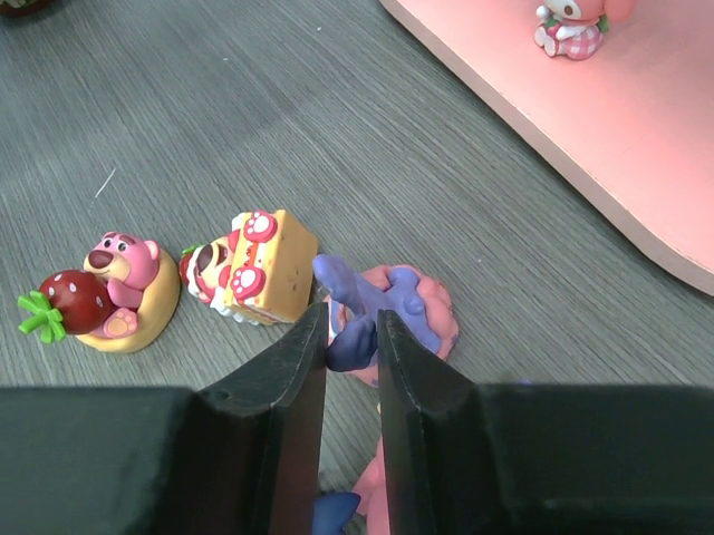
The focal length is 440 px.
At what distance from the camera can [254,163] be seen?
0.903ft

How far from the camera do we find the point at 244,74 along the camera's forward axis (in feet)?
1.023

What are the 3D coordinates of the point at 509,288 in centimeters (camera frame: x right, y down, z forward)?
(7.6, 1.1, 21.9)

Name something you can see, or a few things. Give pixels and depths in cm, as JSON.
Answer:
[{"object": "plastic toys", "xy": [254, 268], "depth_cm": 19.1}]

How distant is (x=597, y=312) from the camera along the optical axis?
0.683ft

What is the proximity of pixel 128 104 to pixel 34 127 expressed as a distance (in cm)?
7.3

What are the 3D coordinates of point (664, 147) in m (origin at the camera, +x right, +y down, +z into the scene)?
(0.147, -0.058, 0.208)

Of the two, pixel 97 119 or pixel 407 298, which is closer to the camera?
pixel 407 298

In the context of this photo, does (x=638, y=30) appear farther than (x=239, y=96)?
No

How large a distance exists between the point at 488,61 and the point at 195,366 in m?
0.231

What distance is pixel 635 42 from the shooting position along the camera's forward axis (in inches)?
9.37

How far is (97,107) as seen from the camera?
31.7cm

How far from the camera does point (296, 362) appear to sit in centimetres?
9.4

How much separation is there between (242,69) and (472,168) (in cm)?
18.3

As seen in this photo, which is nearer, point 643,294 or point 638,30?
point 643,294

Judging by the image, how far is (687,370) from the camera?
0.192 metres

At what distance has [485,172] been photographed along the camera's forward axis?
0.820 feet

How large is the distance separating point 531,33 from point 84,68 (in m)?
0.328
